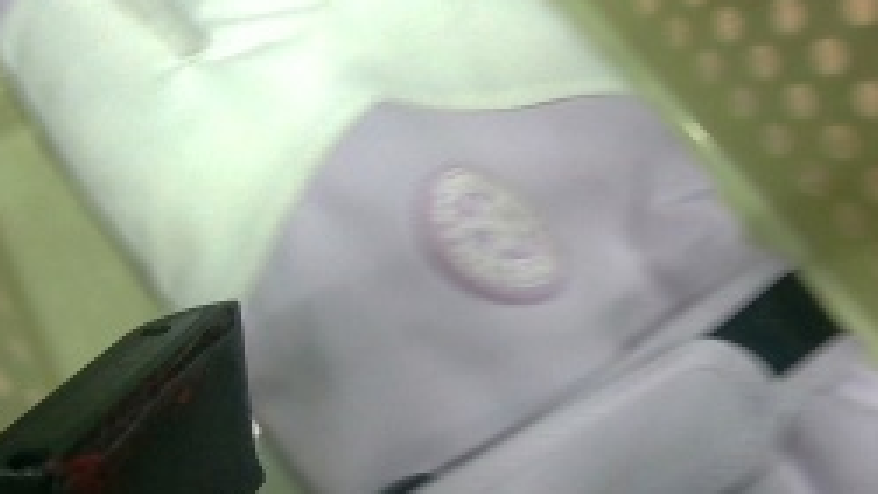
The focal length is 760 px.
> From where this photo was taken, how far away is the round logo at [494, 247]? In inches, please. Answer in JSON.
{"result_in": 5.3}
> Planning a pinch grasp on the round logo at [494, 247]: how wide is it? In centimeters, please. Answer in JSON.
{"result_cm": 3.0}
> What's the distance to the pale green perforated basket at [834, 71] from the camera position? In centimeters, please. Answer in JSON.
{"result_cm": 18.5}
